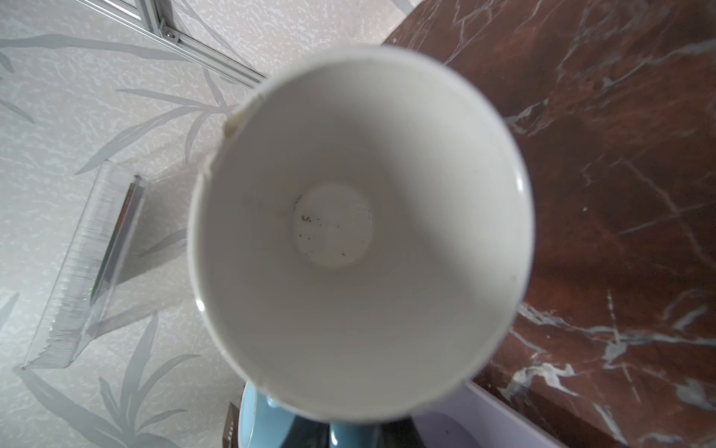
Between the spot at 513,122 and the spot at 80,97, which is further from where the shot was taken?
the spot at 80,97
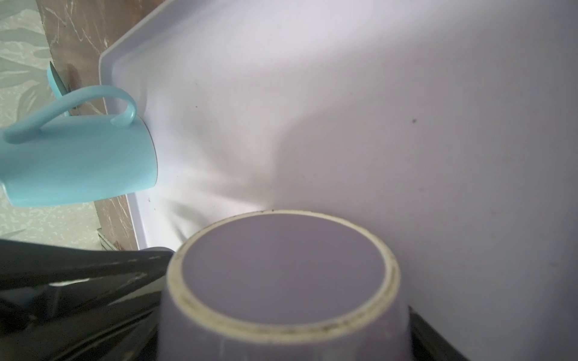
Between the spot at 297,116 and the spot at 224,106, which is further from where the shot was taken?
the spot at 224,106
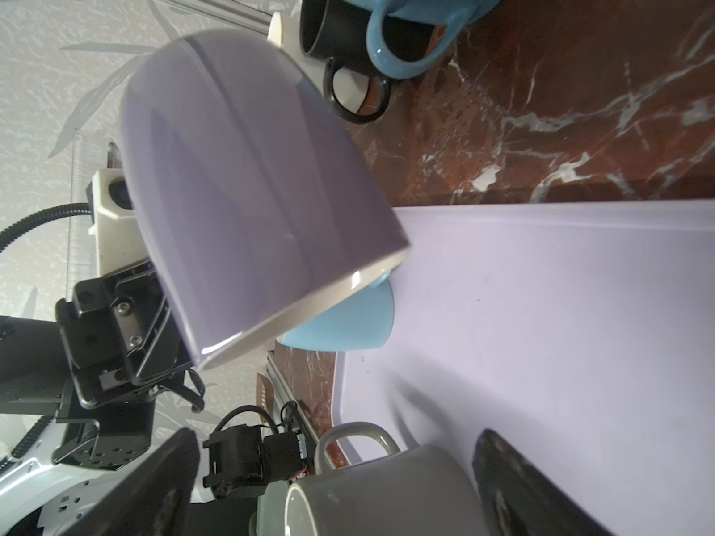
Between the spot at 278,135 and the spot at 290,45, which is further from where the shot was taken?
the spot at 290,45
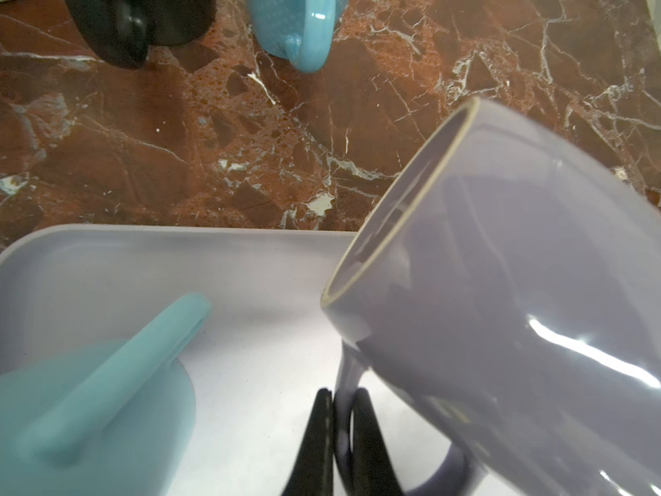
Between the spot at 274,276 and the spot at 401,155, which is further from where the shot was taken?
the spot at 401,155
